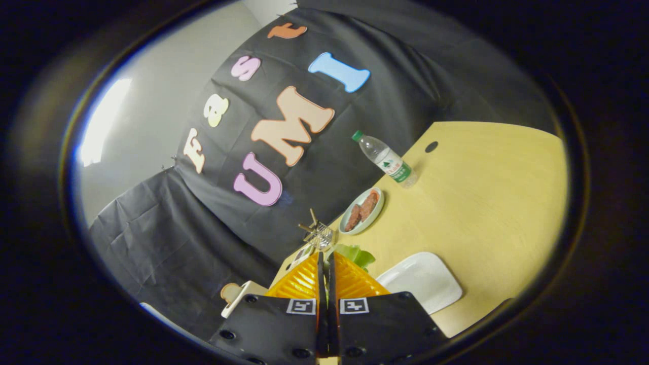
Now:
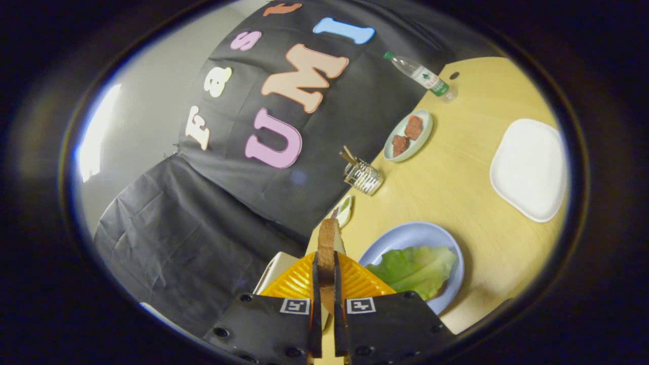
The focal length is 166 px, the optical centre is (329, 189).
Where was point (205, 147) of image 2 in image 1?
[199, 171]
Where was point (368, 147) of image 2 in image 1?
[336, 205]
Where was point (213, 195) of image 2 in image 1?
[202, 215]
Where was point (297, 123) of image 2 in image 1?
[280, 172]
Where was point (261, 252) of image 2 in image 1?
[239, 270]
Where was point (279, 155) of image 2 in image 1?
[262, 195]
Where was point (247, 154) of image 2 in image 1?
[235, 188]
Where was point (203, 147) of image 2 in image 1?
[197, 170]
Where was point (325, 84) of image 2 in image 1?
[308, 139]
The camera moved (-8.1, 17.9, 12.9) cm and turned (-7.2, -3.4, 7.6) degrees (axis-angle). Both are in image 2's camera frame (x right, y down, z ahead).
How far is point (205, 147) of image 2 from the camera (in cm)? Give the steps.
Match in image 1: (199, 171)
Lens distortion: too large to triangulate
Depth by eye ≈ 88.7 cm
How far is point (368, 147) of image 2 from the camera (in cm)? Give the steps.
Match in image 1: (336, 205)
Lens distortion: too large to triangulate
Depth by eye ≈ 74.8 cm
